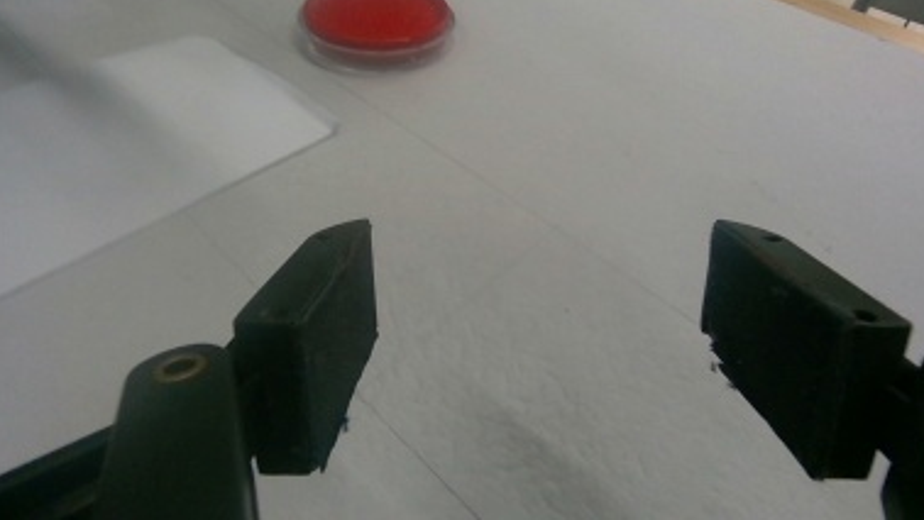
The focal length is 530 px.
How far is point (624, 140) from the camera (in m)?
0.240
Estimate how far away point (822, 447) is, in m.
0.069
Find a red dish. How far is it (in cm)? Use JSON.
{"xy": [377, 15], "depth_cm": 27.2}
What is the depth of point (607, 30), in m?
0.313
